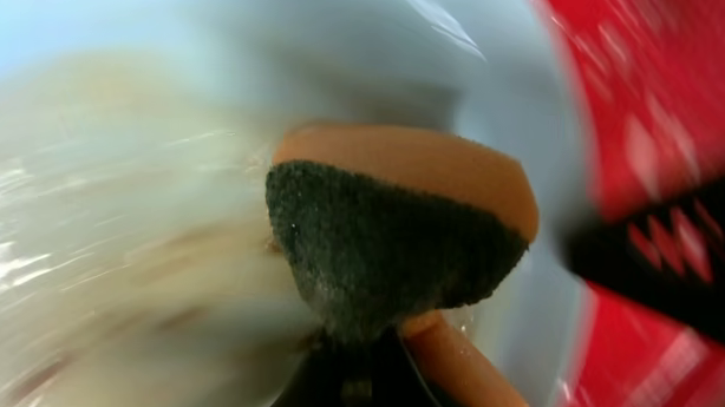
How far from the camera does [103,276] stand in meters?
0.078

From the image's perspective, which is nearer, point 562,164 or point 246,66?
point 246,66

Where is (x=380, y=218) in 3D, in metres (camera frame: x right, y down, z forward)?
(0.004, 0.003, 0.079)

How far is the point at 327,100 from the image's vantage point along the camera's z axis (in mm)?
94

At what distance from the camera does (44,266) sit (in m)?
0.073

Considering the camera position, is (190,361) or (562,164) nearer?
(190,361)

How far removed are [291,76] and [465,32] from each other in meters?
0.058

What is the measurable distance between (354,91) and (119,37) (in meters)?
0.052

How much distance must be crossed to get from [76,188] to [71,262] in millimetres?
15

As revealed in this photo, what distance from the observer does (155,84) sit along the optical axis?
0.077 metres

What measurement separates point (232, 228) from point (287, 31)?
47 millimetres

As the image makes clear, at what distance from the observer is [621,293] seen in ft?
0.304

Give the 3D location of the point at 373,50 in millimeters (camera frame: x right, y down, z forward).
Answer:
(3, -39, 97)

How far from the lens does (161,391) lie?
8.5 cm

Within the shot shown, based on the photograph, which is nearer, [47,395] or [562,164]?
[47,395]

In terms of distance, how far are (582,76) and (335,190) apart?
11.6cm

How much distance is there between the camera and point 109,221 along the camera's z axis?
0.254ft

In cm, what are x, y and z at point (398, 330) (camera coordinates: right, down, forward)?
(0.8, 2.9, 8.7)

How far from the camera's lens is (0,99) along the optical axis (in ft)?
0.222

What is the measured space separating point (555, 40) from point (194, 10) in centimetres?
11.7

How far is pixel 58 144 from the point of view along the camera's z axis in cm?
7.2
